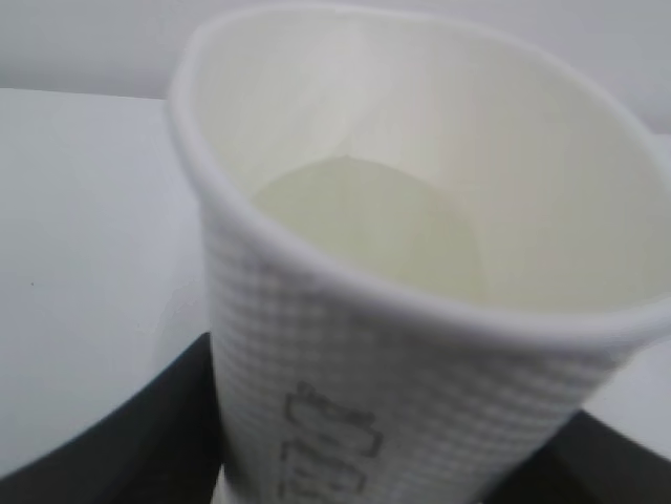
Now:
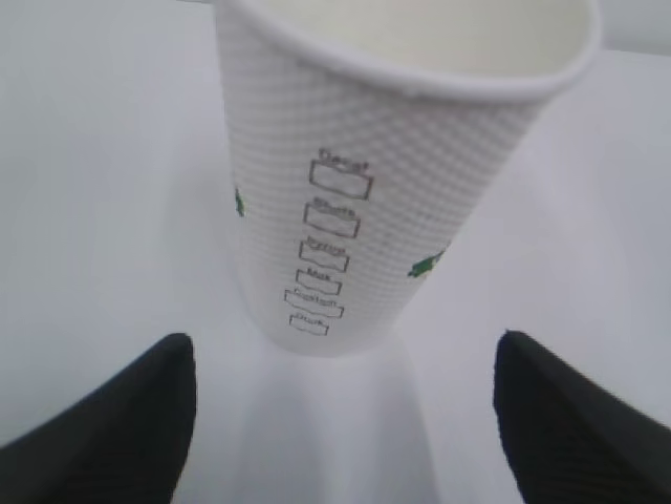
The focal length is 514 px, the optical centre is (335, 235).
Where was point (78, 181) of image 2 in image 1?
[19, 329]
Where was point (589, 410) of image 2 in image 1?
on the gripper
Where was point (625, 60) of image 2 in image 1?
[654, 144]
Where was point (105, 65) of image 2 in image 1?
[74, 176]
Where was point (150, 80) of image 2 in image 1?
[123, 191]
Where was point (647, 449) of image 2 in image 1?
on the gripper
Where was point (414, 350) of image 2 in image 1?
out of view
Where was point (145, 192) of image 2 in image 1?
[98, 341]
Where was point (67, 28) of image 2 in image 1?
[38, 133]
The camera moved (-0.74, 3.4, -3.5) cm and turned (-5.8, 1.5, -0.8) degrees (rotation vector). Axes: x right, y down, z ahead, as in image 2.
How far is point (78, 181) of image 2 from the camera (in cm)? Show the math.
Match in image 1: (19, 329)
Lens distortion: small
With the camera's turn undone = (19, 329) rotated by (5.8, -1.5, 0.8) degrees = (3, 273)
Disparity in y = 273 − 181 = 92 px
Pixels from centre = 273 − 235 = 38 px
Depth = (focal length × move down − pixels from centre × move ahead) ÷ disparity = (514 × 3.4 − 38 × (-3.5)) ÷ 92 = (1747.6 − (-133)) ÷ 92 = 1880.6 ÷ 92 = 20.4 cm
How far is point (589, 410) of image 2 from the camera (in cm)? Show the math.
Match in image 1: it moves with the camera, so can't triangulate
Depth ≈ 8.0 cm
